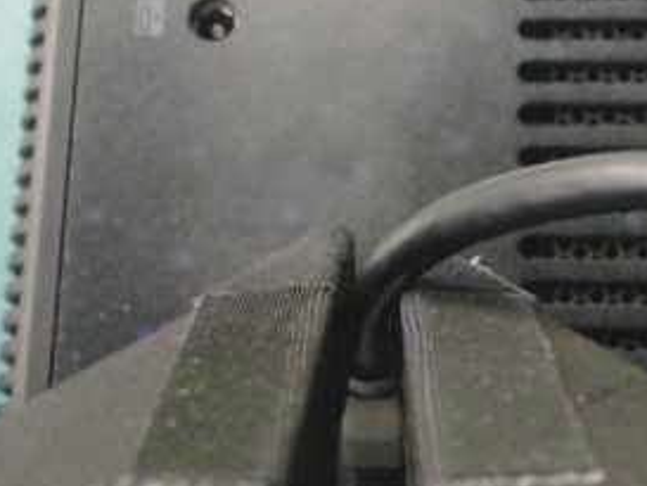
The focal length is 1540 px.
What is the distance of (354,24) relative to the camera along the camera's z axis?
21.5 centimetres

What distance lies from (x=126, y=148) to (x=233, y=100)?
16mm

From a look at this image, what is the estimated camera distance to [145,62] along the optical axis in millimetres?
216

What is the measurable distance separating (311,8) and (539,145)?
0.04 metres

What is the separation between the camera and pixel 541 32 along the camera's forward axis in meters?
0.22

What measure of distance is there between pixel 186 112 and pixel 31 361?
0.130 feet

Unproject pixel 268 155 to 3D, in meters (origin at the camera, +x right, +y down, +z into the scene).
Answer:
(-0.007, -0.012, 0.211)

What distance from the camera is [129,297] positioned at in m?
0.21

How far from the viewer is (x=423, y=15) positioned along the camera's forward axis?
215 mm

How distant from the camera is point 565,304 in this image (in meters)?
0.20

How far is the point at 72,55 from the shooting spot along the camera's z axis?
0.711 feet

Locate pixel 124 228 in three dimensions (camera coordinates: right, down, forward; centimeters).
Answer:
(-2.7, -0.2, 21.0)

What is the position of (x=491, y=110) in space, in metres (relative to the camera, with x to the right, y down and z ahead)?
(0.023, -0.018, 0.210)

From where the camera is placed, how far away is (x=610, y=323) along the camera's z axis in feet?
0.66

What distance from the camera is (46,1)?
22.1 centimetres
